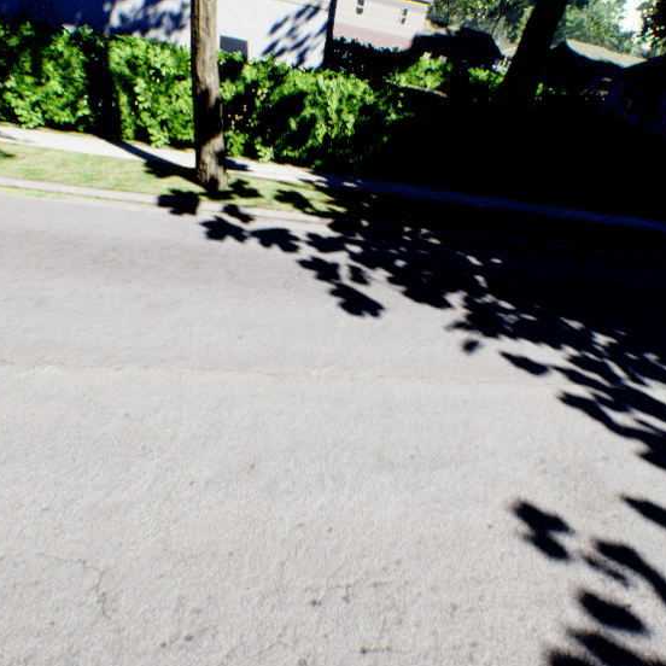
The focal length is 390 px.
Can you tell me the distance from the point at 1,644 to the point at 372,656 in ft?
7.55

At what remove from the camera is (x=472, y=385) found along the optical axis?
4.89 meters

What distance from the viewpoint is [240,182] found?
28.7ft

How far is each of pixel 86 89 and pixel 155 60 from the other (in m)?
1.85

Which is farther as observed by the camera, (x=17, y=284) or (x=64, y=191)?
(x=64, y=191)

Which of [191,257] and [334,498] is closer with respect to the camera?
[334,498]

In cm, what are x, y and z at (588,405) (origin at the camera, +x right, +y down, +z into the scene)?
(327, 93, 496)

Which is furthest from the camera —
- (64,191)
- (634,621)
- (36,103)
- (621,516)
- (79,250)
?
(36,103)

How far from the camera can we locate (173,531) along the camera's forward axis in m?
3.01

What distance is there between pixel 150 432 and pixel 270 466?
118 cm

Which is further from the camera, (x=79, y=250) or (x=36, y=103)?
(x=36, y=103)

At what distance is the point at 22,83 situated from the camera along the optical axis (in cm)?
861

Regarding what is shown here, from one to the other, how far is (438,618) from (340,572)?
77cm

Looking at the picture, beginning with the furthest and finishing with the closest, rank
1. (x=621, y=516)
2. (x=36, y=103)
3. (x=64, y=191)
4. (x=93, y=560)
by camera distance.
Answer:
(x=36, y=103) > (x=64, y=191) > (x=621, y=516) > (x=93, y=560)

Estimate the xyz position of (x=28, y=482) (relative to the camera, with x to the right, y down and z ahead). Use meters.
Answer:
(-2.43, 1.19, 3.11)

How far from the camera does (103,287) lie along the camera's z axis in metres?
5.16

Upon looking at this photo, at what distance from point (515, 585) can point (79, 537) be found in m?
3.39

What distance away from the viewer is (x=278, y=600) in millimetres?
2784

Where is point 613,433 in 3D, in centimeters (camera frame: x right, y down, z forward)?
(337, 121, 465)

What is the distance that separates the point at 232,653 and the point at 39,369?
3.23 m

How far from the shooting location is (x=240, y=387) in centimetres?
422

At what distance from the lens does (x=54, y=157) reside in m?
8.06

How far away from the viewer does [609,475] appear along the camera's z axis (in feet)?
13.6
